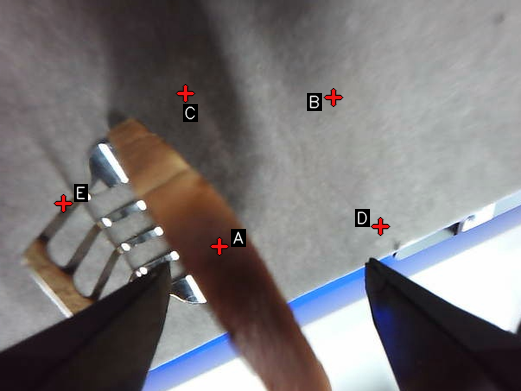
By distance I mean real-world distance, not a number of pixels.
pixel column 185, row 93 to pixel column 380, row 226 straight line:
15.7 centimeters
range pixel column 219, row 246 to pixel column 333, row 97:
15.8 centimeters
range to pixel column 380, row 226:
27.2 centimeters
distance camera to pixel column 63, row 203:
21.7 centimeters
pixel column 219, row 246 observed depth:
10.4 centimeters
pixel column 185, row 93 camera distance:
21.4 centimeters
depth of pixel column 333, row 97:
23.4 centimeters
